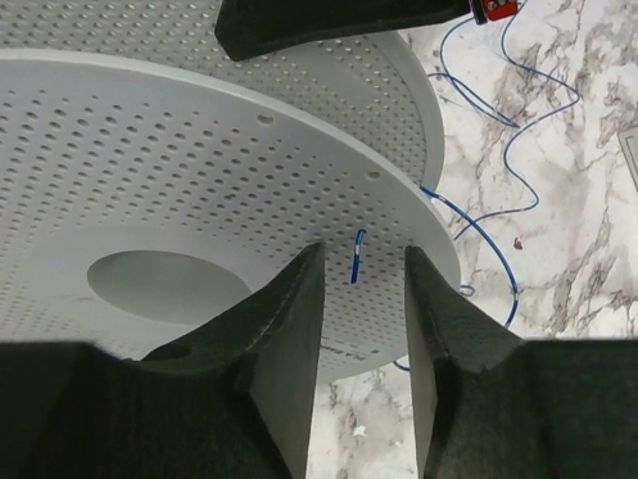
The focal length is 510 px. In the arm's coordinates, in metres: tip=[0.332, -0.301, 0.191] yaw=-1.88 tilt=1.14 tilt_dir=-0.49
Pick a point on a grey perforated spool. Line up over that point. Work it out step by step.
Grey perforated spool: pixel (104, 156)
Spot straight below the gripper: (364, 257)
Error right in the image ~ -0.068 m
Error up in the image ~ 0.019 m
Image right, in the arm's axes = (cos(yaw), sin(yaw)) = (cos(-1.88), sin(-1.88)) = (-0.304, -0.953)
Image up, in the arm's axes = (-sin(yaw), cos(yaw)) = (0.953, -0.304)
Move = error right * image right + error up * image up = -0.068 * (-0.304, -0.953) + 0.019 * (0.953, -0.304) = (0.039, 0.059) m
New position = tip + move = (0.332, -0.301) + (0.039, 0.059) = (0.371, -0.242) m
Length of the move = sqrt(0.039**2 + 0.059**2) = 0.071 m
Lined up to begin with (within 0.02 m)? 0.071 >= 0.02, so no
